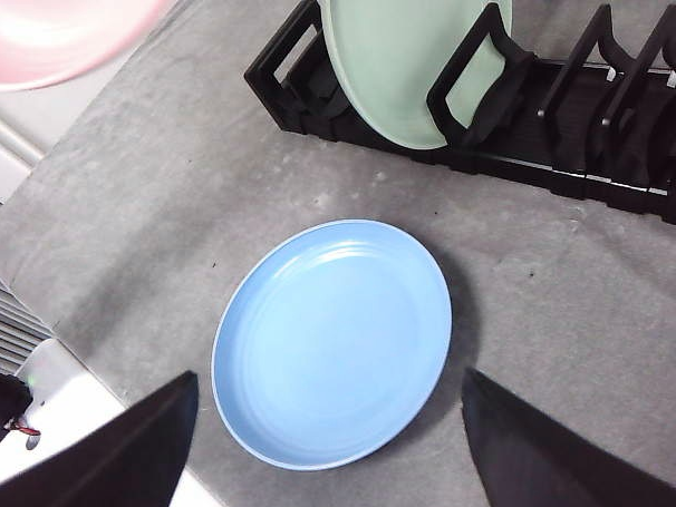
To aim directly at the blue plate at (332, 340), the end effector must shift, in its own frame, down.
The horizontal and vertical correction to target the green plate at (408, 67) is 6.5 centimetres right and 7.4 centimetres up.
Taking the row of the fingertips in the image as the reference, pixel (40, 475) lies below it.
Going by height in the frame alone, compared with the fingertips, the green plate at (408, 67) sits higher.
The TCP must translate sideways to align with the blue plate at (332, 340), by 0.4 centimetres right.
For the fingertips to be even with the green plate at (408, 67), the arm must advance 33.0 centimetres.
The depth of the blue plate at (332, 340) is 39.2 centimetres.
